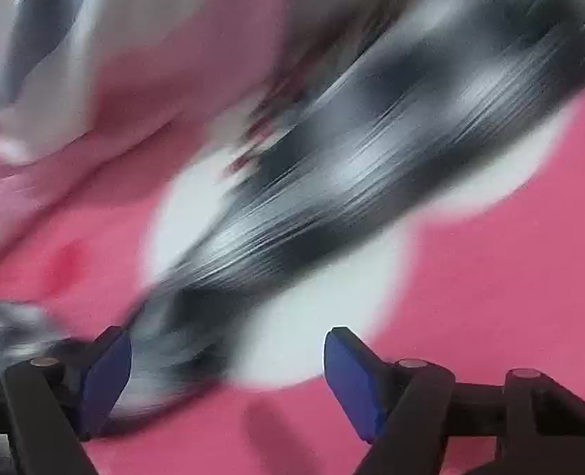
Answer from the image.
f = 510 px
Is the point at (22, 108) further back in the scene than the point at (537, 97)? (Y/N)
Y.
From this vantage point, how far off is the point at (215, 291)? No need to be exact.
Roughly 23 centimeters.
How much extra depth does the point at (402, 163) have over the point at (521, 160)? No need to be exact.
Roughly 3 centimeters.
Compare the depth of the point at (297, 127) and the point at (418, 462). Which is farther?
The point at (297, 127).
